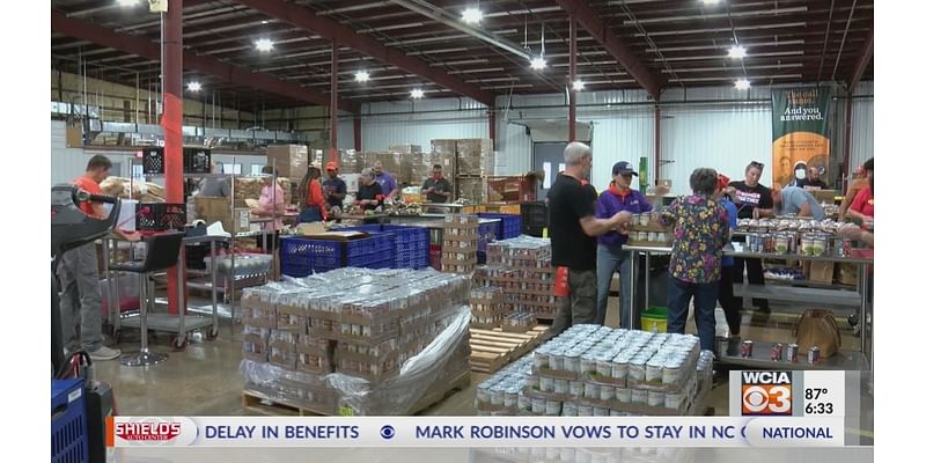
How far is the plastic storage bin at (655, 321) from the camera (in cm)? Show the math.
Edge pixels: (640, 319), (667, 319)
True span ≈ 20.3 cm
Span in the image = 667 - 640 = 27 px
Focal length ≈ 710 px
Depth = focal length * true span / span in the image = 710 * 20.3 / 27 = 533.8 cm
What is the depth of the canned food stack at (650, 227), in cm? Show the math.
Edge pixels: (628, 231), (672, 231)
True span ≈ 31.8 cm
Span in the image = 672 - 628 = 44 px
Depth = focal length * true span / span in the image = 710 * 31.8 / 44 = 513.1 cm
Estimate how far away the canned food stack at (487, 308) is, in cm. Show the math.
Edge pixels: (486, 286), (486, 328)
True span ≈ 36.0 cm
Span in the image = 328 - 286 = 42 px
Depth = focal length * true span / span in the image = 710 * 36.0 / 42 = 608.6 cm
